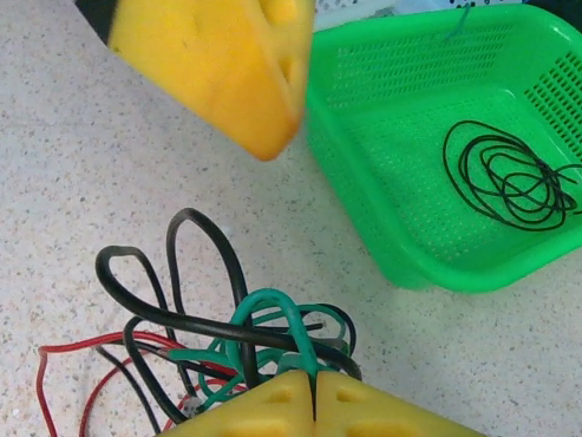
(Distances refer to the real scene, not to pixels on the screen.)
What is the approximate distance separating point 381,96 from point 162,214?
264mm

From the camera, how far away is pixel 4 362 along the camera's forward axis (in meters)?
0.309

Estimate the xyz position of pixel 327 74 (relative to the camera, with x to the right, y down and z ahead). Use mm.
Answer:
(34, -133, 429)

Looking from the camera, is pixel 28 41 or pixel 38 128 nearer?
pixel 38 128

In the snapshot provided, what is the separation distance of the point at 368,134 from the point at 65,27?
12.75 inches

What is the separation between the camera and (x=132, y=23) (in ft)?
0.381

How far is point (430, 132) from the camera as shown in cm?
50.7

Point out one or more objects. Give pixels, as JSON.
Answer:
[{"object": "green wire", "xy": [282, 314]}]

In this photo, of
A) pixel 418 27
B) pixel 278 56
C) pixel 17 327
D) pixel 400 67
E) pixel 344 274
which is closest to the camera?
pixel 278 56

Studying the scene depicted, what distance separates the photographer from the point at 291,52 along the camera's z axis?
10.1 centimetres

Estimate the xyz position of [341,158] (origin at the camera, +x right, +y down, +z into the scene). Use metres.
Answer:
(0.038, -0.044, 0.344)

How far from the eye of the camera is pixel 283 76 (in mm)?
97

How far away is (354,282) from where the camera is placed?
0.399 m

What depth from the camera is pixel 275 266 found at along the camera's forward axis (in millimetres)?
389

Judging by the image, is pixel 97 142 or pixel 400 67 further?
pixel 400 67

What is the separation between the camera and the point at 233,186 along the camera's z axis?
0.420 meters

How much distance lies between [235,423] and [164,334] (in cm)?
28.6

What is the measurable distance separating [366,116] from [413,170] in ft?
0.256
